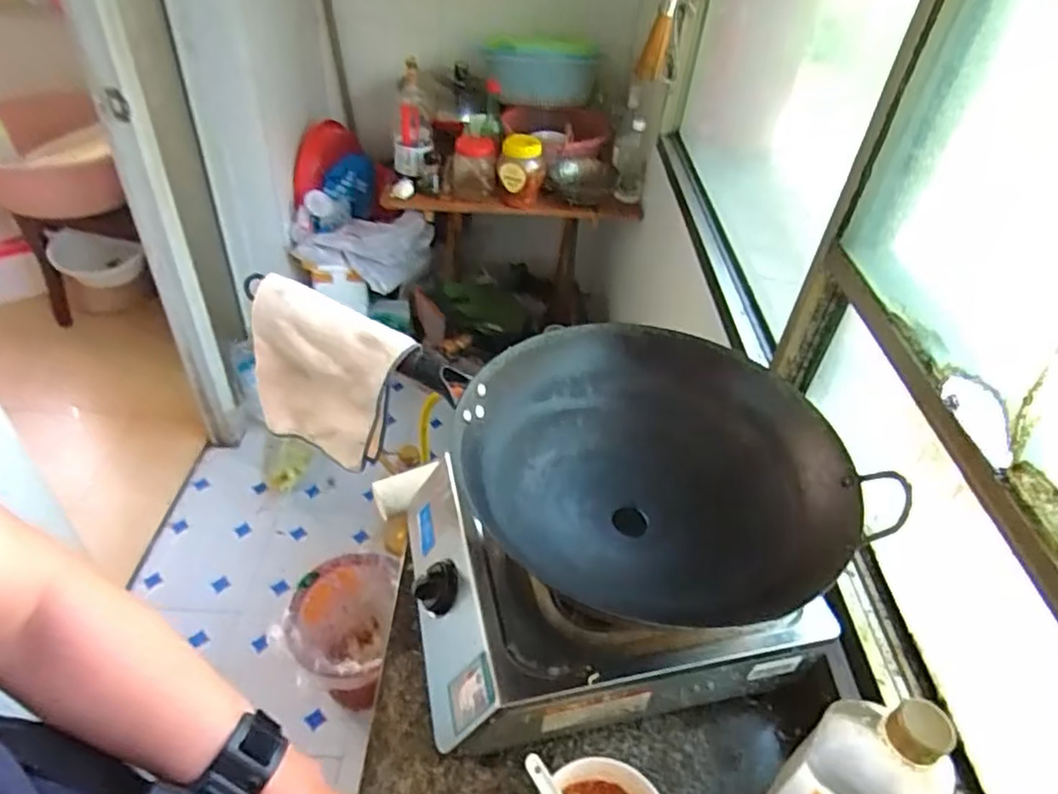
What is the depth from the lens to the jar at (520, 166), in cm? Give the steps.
Opposite edges: (520, 133), (520, 208)
Physical size across the view ≈ 18.6 cm
Size in the image = 208 − 133 = 75 px
Focal length ≈ 660 px
Distance = focal length × physical size ÷ size in the image = 660 × 18.6 ÷ 75 = 163.7 cm
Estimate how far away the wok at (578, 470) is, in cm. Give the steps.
Opposite edges: (264, 416), (912, 508)
Physical size across the view ≈ 62.8 cm
Size in the image = √((912 − 264)² + (508 − 416)²) = 654 px
Distance = focal length × physical size ÷ size in the image = 660 × 62.8 ÷ 654 = 63.4 cm
